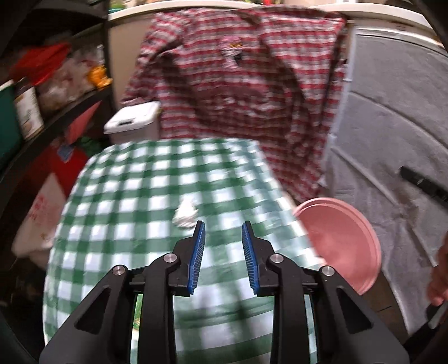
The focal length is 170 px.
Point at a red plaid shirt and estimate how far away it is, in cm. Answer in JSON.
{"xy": [260, 74], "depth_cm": 53.4}
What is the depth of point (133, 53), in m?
0.507
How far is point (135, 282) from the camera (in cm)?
6.3
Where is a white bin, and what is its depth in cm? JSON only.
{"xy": [136, 123], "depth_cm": 51.6}
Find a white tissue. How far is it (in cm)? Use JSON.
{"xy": [185, 214], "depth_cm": 25.0}
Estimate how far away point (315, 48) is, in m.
0.350
